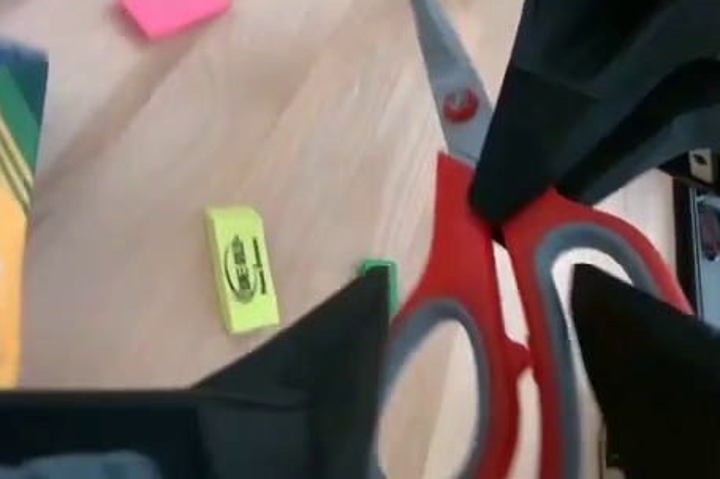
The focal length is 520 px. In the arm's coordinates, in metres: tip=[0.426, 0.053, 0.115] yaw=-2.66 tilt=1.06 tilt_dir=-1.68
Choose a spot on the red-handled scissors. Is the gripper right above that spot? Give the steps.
Red-handled scissors: pixel (560, 225)
Spot straight below the gripper: (471, 286)
Gap right in the picture ~ 0.011 m
Gap up in the picture ~ 0.012 m
Picture right, in the arm's axes = (cos(yaw), sin(yaw)) = (cos(-2.66), sin(-2.66)) = (-0.886, -0.463)
Picture up, in the arm's axes = (-sin(yaw), cos(yaw)) = (0.463, -0.886)
Move = gap right * picture right + gap up * picture up = 0.011 * (-0.886, -0.463) + 0.012 * (0.463, -0.886) = (-0.004, -0.016) m
Target = tip + move = (0.426, 0.053) + (-0.004, -0.016) = (0.422, 0.037) m
Distance to move = sqrt((-0.004)**2 + (-0.016)**2) = 0.016 m
Lined up (within 0.02 m)? 0.016 < 0.02, so yes
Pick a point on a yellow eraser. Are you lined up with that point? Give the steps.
Yellow eraser: pixel (247, 297)
Spot straight below the gripper: (471, 286)
Gap right in the picture ~ 0.003 m
Gap up in the picture ~ 0.019 m (measured in the arm's xy plane; from this camera angle, the point appears below the landing spot)
Picture right, in the arm's axes = (cos(yaw), sin(yaw)) = (cos(-2.66), sin(-2.66)) = (-0.886, -0.463)
Picture up, in the arm's axes = (-sin(yaw), cos(yaw)) = (0.463, -0.886)
Move = gap right * picture right + gap up * picture up = 0.003 * (-0.886, -0.463) + 0.019 * (0.463, -0.886) = (0.006, -0.018) m
Target = tip + move = (0.426, 0.053) + (0.006, -0.018) = (0.432, 0.035) m
Distance to move = sqrt(0.006**2 + (-0.018)**2) = 0.019 m
Lined up (within 0.02 m)? 0.019 < 0.02, so yes
